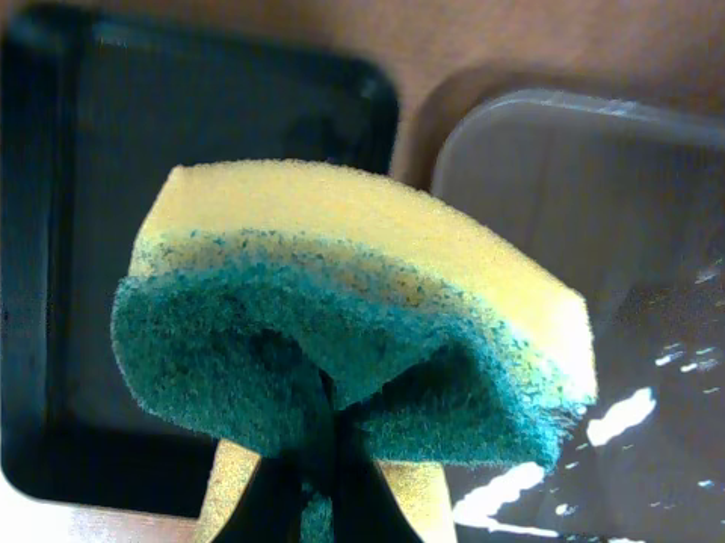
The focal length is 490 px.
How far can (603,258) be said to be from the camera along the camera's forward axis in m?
0.311

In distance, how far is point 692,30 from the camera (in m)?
0.282

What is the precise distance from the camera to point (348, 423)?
8.3 cm

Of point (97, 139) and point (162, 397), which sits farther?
point (97, 139)

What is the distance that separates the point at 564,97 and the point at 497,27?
5.4 cm

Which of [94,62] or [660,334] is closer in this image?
[94,62]

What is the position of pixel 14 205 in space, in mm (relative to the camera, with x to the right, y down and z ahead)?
(-197, -37, 260)

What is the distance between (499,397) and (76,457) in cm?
32.7

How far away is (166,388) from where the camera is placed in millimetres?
68

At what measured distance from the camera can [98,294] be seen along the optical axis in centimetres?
28.4

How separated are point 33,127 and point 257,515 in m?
0.278

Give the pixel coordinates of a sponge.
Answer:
(337, 302)

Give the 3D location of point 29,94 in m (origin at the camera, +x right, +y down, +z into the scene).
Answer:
(-0.177, -0.095, 0.246)

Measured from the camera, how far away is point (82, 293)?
28.3cm

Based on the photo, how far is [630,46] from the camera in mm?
281

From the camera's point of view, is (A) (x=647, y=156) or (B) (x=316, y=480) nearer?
(B) (x=316, y=480)

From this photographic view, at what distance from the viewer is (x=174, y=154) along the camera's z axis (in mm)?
268

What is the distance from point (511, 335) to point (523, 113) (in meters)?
0.254
